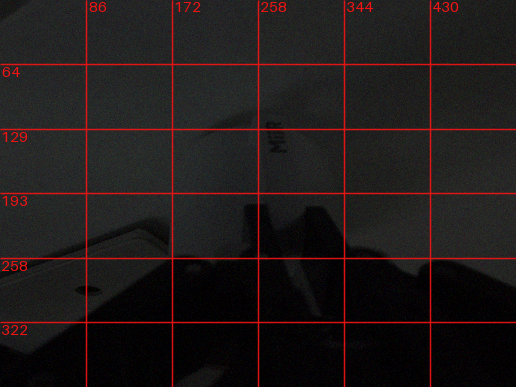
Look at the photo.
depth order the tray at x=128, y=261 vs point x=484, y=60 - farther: The tray at x=128, y=261
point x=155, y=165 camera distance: 28 centimetres
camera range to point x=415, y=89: 24 centimetres
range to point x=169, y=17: 20 centimetres
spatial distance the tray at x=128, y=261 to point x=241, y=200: 16 centimetres
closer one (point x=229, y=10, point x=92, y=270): Point x=229, y=10
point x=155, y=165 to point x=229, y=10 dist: 11 centimetres
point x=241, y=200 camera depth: 20 centimetres
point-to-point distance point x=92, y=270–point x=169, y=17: 20 centimetres
